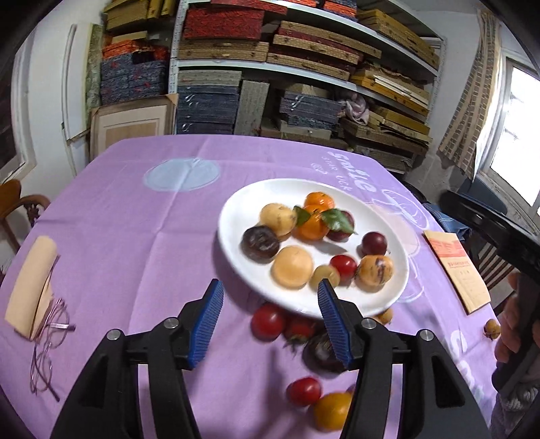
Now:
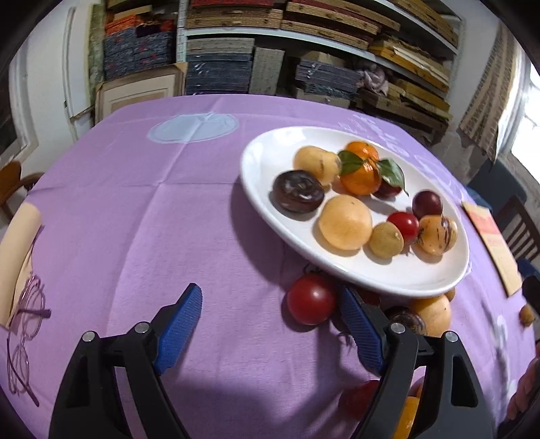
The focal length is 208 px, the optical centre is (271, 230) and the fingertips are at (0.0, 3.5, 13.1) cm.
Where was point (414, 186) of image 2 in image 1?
[366, 226]
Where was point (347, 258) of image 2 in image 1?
[294, 292]
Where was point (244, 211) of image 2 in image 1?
[222, 256]
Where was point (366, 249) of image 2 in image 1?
[309, 284]
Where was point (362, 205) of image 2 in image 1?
[307, 253]
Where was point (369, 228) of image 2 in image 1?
[309, 271]
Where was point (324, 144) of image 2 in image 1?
[289, 195]
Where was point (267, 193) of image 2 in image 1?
[237, 244]
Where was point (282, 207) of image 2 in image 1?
[247, 256]
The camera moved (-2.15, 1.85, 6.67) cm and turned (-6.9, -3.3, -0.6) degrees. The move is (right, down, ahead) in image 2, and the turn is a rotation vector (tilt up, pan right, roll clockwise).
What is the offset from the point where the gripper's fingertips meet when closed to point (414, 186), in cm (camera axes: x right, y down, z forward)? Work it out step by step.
In image 1: (366, 226)
Lens distortion: too large to triangulate
Depth ≈ 23.9 cm
Right of the camera ≈ 20.2 cm
Down from the camera ≈ -6.2 cm
From the fingertips = (right, down, depth) - fingertips = (20.2, -6.2, 23.9) - (0.0, 3.5, 13.1) = (20.2, -9.7, 10.8) cm
Between the fingers? no
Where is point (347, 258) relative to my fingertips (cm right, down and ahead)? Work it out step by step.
In image 1: (294, 292)
Lens distortion: too large to triangulate
Depth ≈ 14.8 cm
Right of the camera ≈ 5.7 cm
Down from the camera ≈ 2.1 cm
From the fingertips = (right, down, depth) - fingertips = (5.7, 2.1, 14.8) - (0.0, 3.5, 13.1) = (5.7, -1.4, 1.7) cm
Between the fingers? no
